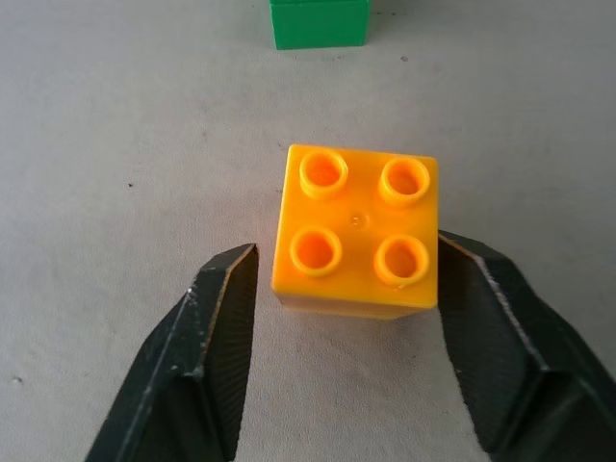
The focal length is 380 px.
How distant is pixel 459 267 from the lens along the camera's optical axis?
86mm

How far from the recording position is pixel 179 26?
5.56 inches

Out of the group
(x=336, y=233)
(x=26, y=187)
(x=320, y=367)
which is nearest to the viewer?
(x=336, y=233)

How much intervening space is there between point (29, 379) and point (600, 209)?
0.175 metres

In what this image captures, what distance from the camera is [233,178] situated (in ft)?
0.402

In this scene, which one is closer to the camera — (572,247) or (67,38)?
(572,247)

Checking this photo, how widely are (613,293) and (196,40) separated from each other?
0.158 m

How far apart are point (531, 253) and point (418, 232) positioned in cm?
4.7

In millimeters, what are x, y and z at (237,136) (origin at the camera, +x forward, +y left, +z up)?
(127, 24, 32)

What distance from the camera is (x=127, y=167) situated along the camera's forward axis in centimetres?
12.6

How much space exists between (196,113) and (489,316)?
110 millimetres

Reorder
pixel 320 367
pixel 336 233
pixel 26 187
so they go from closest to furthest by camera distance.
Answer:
pixel 336 233, pixel 320 367, pixel 26 187

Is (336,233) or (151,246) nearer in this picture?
(336,233)

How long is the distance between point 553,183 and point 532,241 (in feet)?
0.070

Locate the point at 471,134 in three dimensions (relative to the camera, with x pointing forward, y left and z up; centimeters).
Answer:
(12.2, -5.3, 3.2)

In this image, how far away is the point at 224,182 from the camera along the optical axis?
122 millimetres

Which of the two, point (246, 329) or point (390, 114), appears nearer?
point (246, 329)

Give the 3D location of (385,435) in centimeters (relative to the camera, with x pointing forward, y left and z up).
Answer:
(9.9, -2.0, -5.3)

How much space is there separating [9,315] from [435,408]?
0.127 metres

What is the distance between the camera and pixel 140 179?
0.408 feet

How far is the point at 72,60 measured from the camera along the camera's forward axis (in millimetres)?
140

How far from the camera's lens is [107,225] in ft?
0.394

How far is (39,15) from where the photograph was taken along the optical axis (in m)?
0.146
